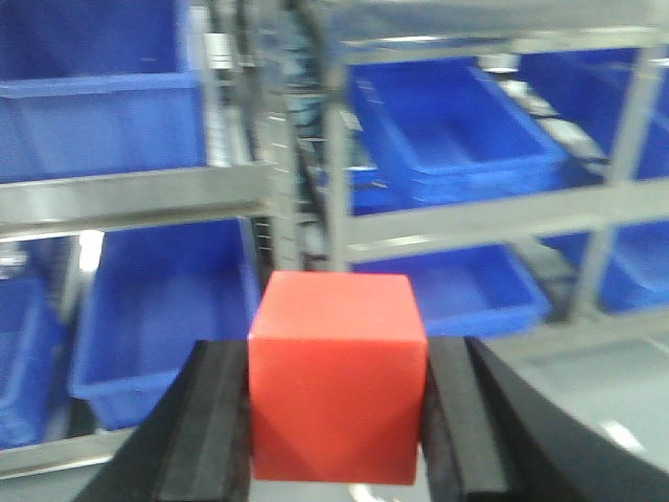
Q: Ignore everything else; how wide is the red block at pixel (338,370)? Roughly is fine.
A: 3 cm
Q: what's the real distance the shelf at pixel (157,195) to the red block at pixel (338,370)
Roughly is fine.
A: 75 cm
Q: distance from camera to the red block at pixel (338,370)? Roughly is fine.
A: 10 cm
